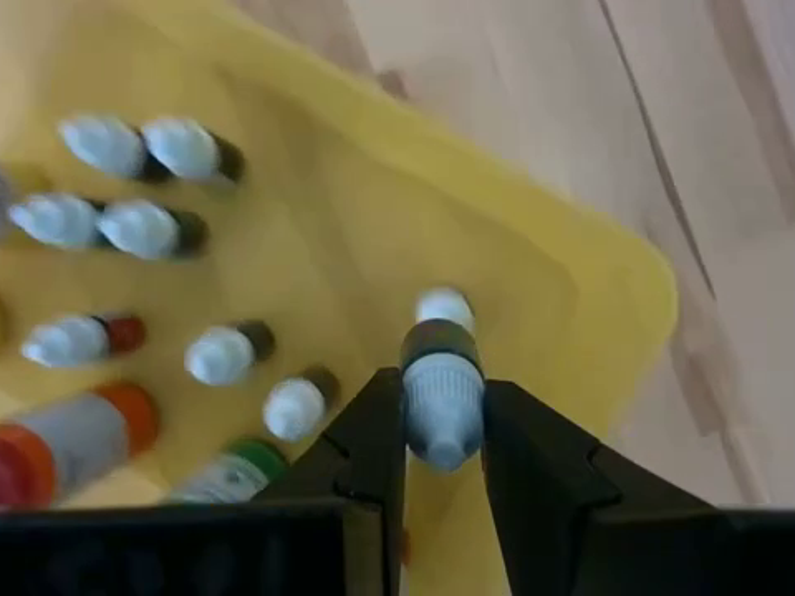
(1) To centre the small white-capped bottle at 154,232 in the frame, would a right or left pan of the camera help?
Solution: Left.
(2) Which way, left or right, should you tell someone standing behind the camera and facing the same way to turn so the small white-capped bottle at 154,232 is straight ahead?
Solution: Left.
